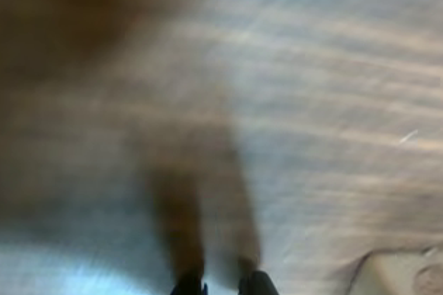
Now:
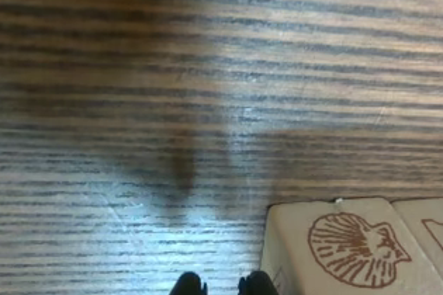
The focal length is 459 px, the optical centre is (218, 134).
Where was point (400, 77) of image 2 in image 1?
out of view
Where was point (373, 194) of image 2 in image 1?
out of view
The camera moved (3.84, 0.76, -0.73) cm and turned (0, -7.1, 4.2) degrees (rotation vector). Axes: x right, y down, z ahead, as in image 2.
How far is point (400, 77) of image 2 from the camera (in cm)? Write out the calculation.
In image 1: out of view, so can't triangulate
Depth: about 9.1 cm
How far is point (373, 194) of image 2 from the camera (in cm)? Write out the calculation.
In image 1: out of view, so can't triangulate
Depth: about 10.8 cm
